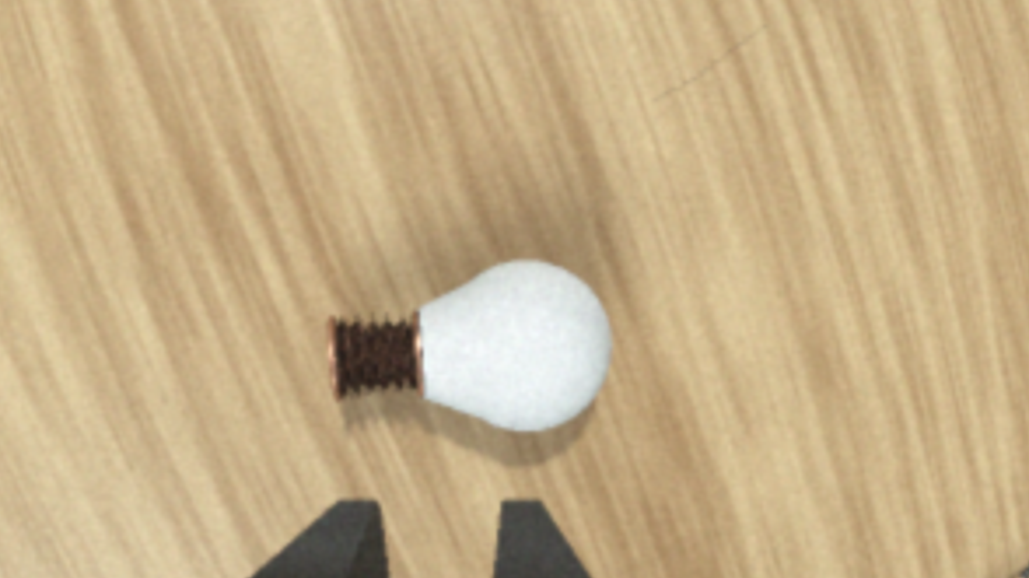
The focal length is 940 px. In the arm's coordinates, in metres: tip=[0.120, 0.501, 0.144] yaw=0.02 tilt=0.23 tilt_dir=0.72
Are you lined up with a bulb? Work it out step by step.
Bulb: at (488, 348)
Where the gripper would land: (419, 385)
Error right in the picture ≈ 0.010 m
Error up in the picture ≈ 0.006 m
Picture right, in the arm's axes = (cos(yaw), sin(yaw)) = (cos(0.02), sin(0.02)) = (1.000, 0.020)
Picture up, in the arm's axes = (-sin(yaw), cos(yaw)) = (-0.020, 1.000)
Move = error right * picture right + error up * picture up = 0.010 * (1.000, 0.020) + 0.006 * (-0.020, 1.000) = (0.010, 0.006) m
Target = tip + move = (0.120, 0.501) + (0.010, 0.006) = (0.130, 0.507) m
Length of the move = sqrt(0.010^2 + 0.006^2) = 0.012 m
Lined up (within 0.02 m)? 0.012 < 0.02, so yes
